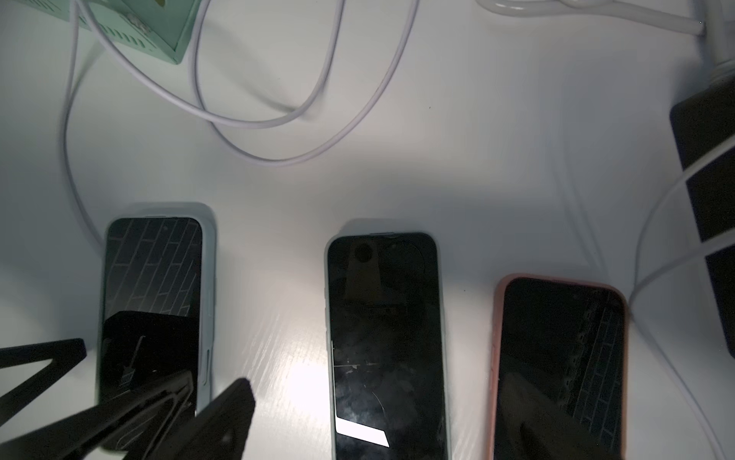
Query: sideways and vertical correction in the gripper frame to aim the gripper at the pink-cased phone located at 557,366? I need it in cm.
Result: 11.6 centimeters right / 5.1 centimeters down.
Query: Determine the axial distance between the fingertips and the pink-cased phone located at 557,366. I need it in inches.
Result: 1.9 inches.
